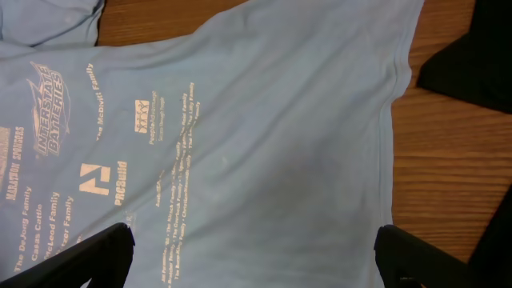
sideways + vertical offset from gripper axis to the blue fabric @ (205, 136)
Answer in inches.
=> left: 2.3 inches and down: 2.0 inches
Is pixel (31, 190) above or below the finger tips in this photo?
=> above
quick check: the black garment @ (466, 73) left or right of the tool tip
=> right
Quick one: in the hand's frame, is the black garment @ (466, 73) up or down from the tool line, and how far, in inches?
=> up: 1.0 inches
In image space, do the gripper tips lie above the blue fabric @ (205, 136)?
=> no
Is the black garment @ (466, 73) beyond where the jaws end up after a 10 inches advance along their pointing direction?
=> no
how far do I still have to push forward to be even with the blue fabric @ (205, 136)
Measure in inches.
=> about 8.4 inches
